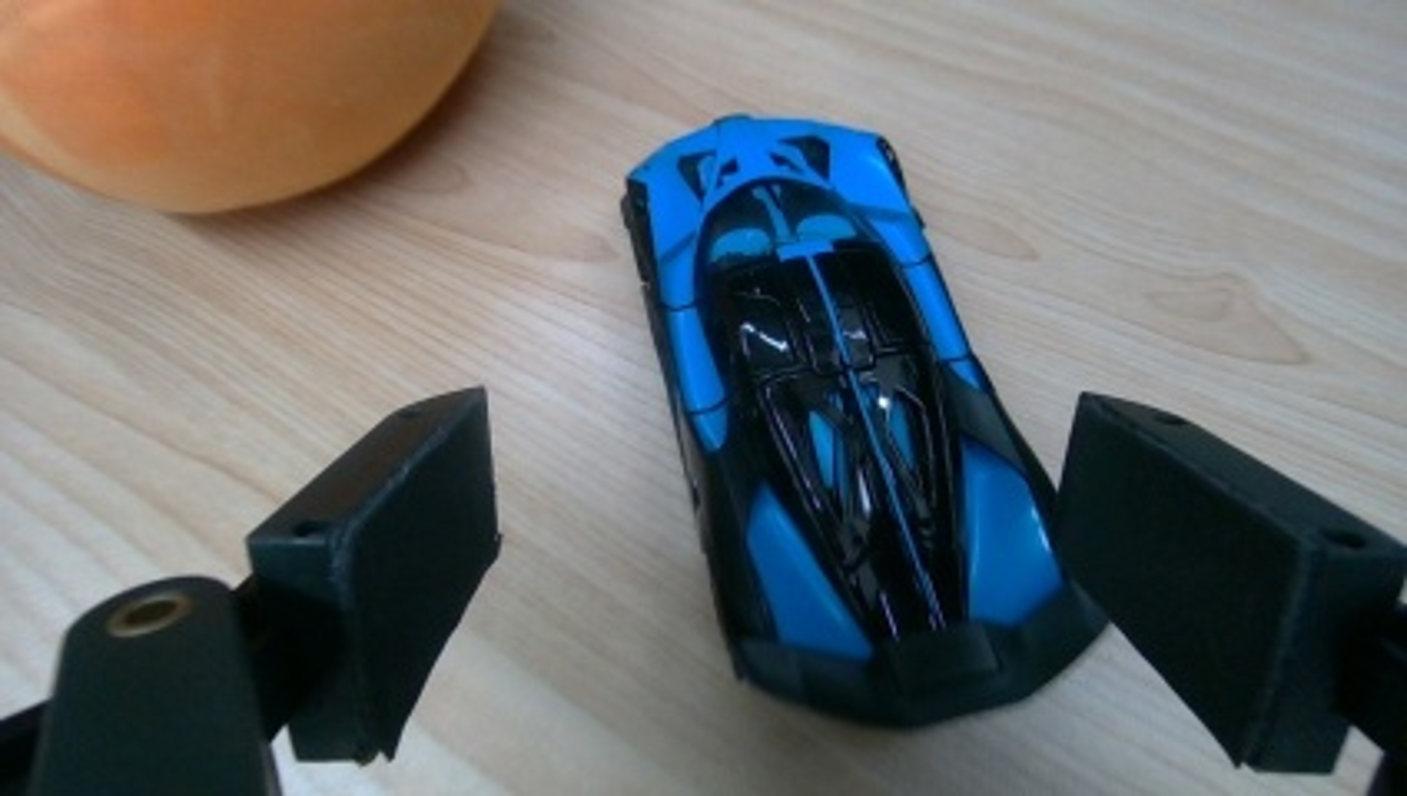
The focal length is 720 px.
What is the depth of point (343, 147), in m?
0.174
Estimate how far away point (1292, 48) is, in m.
0.225
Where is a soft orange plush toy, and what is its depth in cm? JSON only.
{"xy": [197, 107], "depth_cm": 14.5}
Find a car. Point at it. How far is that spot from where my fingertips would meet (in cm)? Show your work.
Where the fingertips would meet: at (758, 452), depth ≈ 11.2 cm
Car: at (907, 615), depth ≈ 12.3 cm
Forward = object depth - fingertip depth = 12.3 - 11.2 = 1.1 cm
Right of the fingertips ≈ 2.6 cm
Down from the fingertips ≈ 2.9 cm
Total distance = √(forward² + right² + down²) = √(1.1² + 2.6² + 2.9²) = 4.0 cm
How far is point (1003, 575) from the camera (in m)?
0.126
